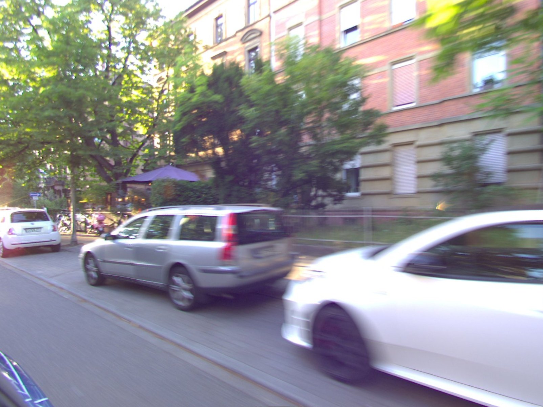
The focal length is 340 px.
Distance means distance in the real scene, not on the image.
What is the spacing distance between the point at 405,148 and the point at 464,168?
3.45 metres

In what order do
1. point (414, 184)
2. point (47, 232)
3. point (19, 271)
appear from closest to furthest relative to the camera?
point (19, 271)
point (47, 232)
point (414, 184)

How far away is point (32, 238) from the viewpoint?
1120 cm

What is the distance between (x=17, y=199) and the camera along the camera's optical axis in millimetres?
43496

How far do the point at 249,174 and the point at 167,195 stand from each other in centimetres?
484

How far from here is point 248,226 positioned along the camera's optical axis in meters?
4.71

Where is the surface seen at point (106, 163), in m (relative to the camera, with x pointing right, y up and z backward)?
(-10.53, 2.47, -21.99)

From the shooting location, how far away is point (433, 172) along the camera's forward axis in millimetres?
13520

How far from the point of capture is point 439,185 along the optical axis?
12231mm

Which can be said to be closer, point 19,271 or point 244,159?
point 19,271

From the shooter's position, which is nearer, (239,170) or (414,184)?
(239,170)

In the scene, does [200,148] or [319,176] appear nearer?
[200,148]

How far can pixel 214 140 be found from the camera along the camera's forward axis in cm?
1068

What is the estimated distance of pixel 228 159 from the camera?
11413 millimetres

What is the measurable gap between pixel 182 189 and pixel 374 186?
339 inches

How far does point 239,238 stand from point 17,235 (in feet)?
32.5

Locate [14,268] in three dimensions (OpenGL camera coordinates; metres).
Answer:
(-6.73, -1.65, -9.11)

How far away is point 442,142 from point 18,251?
50.6 feet

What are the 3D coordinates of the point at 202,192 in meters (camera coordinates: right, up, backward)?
(-3.15, 0.48, -15.66)

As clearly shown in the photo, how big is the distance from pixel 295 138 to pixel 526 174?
8.14 m

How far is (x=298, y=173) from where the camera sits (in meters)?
9.93

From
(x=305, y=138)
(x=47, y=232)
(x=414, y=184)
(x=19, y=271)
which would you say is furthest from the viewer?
(x=414, y=184)

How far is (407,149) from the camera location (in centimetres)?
1449
